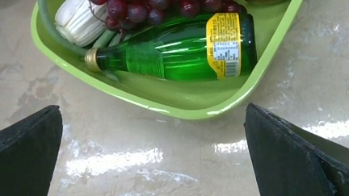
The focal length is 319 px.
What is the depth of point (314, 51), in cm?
32.7
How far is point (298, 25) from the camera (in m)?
0.342
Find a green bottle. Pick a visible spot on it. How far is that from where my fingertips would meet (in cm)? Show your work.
Where the fingertips would meet: at (152, 112), depth ≈ 14.9 cm
Green bottle: at (173, 49), depth ≈ 31.8 cm
Forward = object depth − fingertip depth = 31.8 − 14.9 = 16.9 cm
Right of the fingertips ≈ 2.0 cm
Down from the fingertips ≈ -4.3 cm
Straight-line distance = √(forward² + right² + down²) = √(16.9² + 2.0² + (-4.3)²) = 17.6 cm
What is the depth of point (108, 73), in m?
0.375
